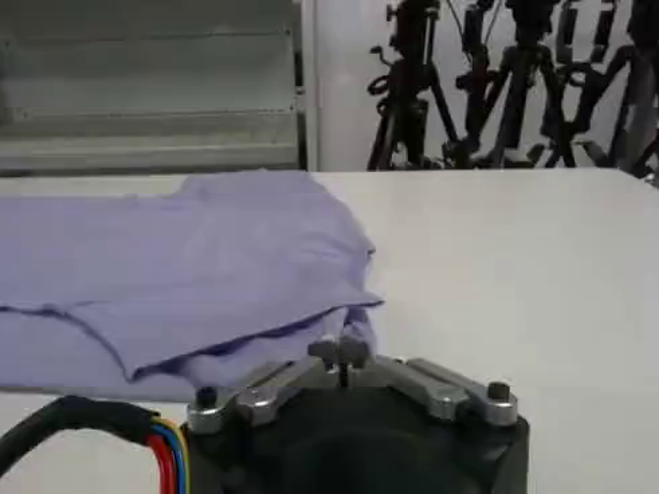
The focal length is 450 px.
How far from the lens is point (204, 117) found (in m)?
1.253

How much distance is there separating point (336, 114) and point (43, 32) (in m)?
0.838

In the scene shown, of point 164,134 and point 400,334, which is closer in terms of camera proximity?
point 400,334

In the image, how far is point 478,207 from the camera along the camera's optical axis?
471 mm

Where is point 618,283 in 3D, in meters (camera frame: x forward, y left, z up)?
(0.335, -0.219, -0.028)

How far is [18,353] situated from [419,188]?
41.5cm

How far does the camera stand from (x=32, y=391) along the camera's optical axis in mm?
251

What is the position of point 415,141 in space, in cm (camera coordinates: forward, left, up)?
(97.8, -18.8, 23.0)

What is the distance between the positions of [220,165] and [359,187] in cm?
61.0

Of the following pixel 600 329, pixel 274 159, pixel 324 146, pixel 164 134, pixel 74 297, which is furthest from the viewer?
pixel 324 146

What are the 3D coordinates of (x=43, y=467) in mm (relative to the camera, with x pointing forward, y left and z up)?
(206, 135, -104)

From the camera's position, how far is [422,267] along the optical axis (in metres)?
0.364

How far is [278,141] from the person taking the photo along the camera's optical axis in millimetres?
1007

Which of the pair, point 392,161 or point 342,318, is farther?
point 392,161

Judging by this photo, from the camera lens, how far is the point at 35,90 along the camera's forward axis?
50.60 inches

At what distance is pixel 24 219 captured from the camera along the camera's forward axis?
47.0cm

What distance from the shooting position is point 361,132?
1305mm

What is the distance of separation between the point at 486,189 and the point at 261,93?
0.920 metres

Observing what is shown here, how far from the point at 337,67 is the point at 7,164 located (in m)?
0.844

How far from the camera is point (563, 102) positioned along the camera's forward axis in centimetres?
119.1

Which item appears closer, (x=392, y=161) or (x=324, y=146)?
(x=392, y=161)

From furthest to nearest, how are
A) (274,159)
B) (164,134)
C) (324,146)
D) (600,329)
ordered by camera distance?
(324,146)
(164,134)
(274,159)
(600,329)

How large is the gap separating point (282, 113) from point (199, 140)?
1.026 ft
